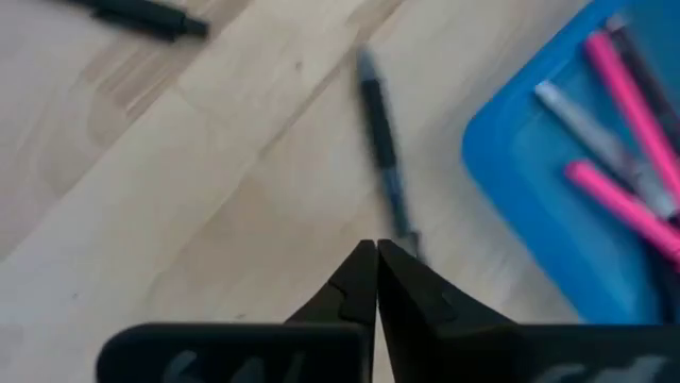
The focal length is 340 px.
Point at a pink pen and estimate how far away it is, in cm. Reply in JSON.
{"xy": [622, 203], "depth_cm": 17.0}
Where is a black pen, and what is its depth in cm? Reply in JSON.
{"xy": [369, 79], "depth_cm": 15.0}
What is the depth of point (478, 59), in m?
0.165
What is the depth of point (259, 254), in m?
0.145
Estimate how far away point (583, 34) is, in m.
0.170
